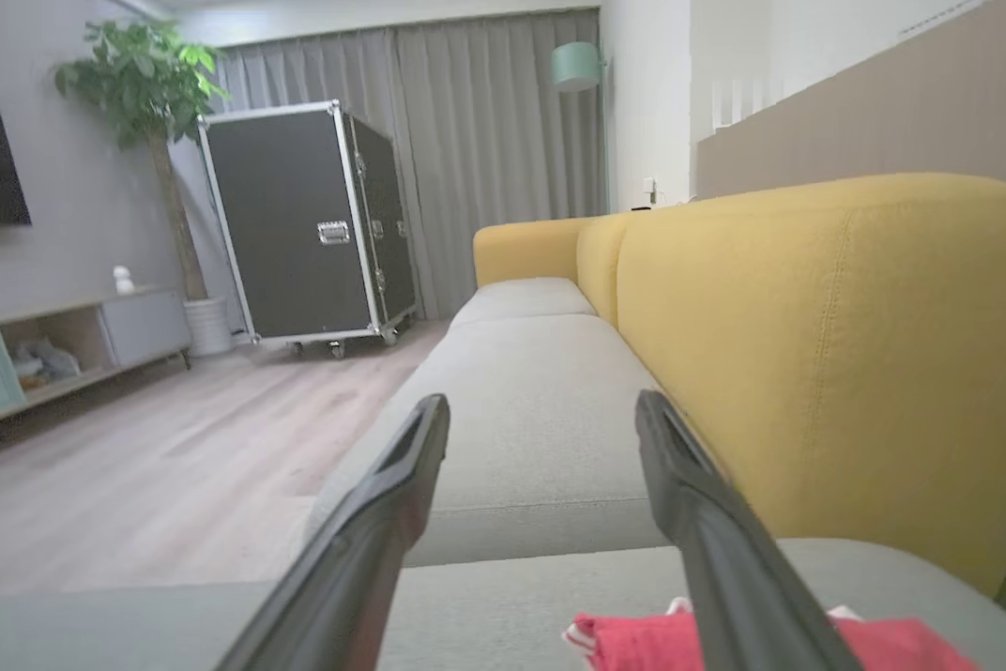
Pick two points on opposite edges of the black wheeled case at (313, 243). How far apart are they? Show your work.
Real size ~ 128.1 cm
Endpoints: (289, 106), (333, 353)
Size in pixels = sqrt((333 - 289)**2 + (353 - 106)**2) = 251 px
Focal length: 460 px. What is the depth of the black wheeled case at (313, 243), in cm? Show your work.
Depth = focal length * real size / size in pixels = 460 * 128.1 / 251 = 234.8 cm
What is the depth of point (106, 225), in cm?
253.3
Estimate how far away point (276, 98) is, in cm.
324.7
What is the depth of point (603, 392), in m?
0.819
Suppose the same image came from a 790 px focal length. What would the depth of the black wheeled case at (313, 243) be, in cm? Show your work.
Depth = focal length * real size / size in pixels = 790 * 128.1 / 251 = 403.2 cm
